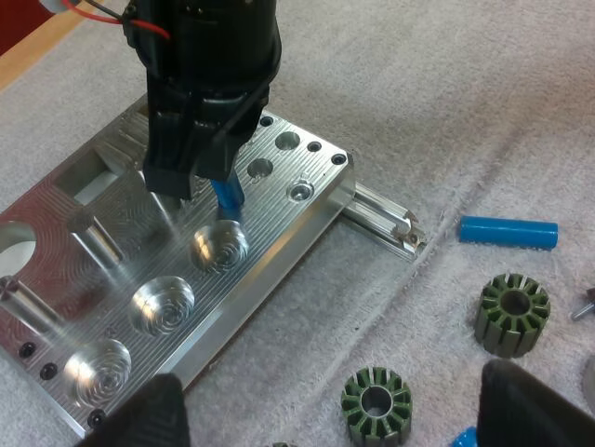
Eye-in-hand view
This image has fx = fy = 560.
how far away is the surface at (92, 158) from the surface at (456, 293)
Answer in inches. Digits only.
11.4
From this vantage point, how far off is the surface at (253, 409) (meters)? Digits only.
0.365
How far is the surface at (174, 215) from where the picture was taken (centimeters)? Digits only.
38.7
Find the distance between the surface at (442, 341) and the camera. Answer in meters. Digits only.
0.375
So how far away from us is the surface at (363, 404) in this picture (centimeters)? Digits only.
32.2
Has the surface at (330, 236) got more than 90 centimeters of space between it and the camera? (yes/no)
No.
